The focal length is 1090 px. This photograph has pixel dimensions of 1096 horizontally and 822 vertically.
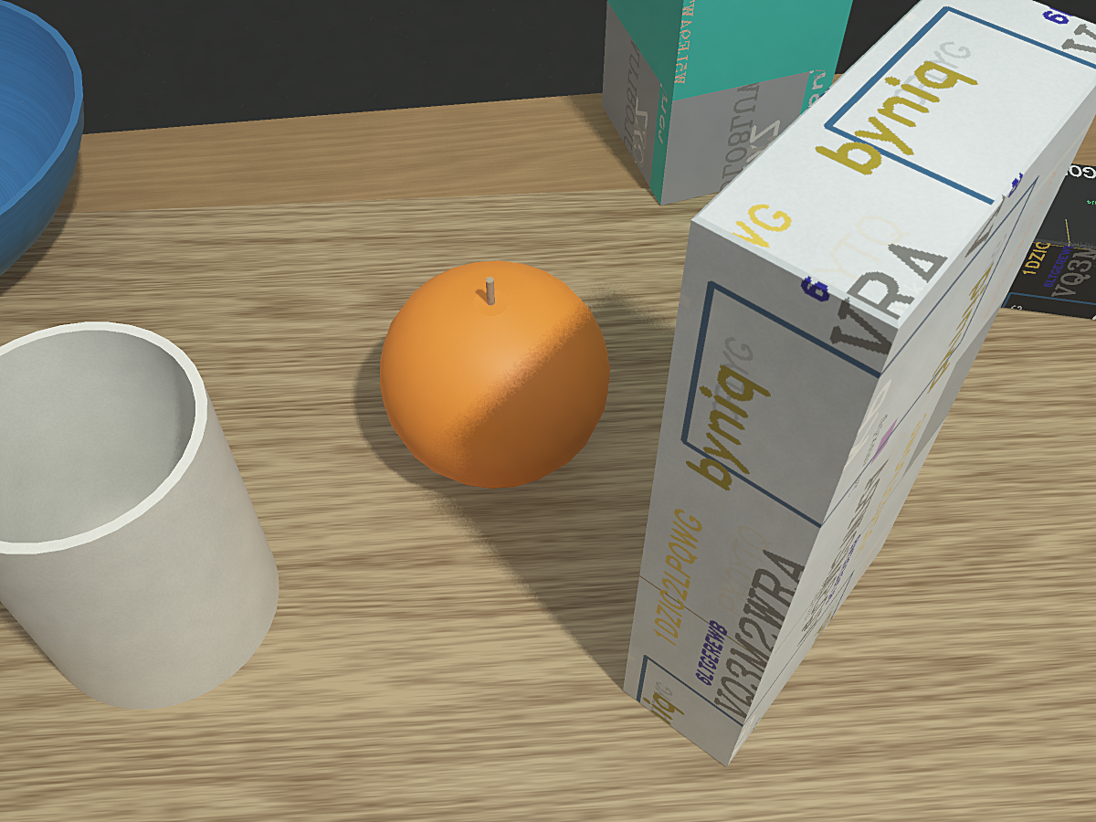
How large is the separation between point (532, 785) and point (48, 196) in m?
0.27

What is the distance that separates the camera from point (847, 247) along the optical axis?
0.575 feet

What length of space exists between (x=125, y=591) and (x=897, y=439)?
0.635ft

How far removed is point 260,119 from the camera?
1832 millimetres

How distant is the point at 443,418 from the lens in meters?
0.34

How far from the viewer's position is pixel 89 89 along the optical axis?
1879 millimetres

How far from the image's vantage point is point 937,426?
0.989 feet

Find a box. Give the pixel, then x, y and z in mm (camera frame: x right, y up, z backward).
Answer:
[839,341], at (47, 11, -176)

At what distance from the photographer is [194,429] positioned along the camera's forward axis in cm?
27.9

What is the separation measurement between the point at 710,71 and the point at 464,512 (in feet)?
0.64

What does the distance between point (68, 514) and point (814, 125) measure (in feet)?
0.87

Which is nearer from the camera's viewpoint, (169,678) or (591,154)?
(169,678)

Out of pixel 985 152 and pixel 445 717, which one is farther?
pixel 445 717

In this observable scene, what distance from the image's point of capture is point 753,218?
179 millimetres

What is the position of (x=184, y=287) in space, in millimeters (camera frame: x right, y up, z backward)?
(-147, 50, -439)

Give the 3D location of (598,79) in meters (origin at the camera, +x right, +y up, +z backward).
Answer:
(0.088, 0.576, -1.899)

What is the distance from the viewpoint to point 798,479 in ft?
0.68

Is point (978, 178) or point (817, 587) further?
point (817, 587)
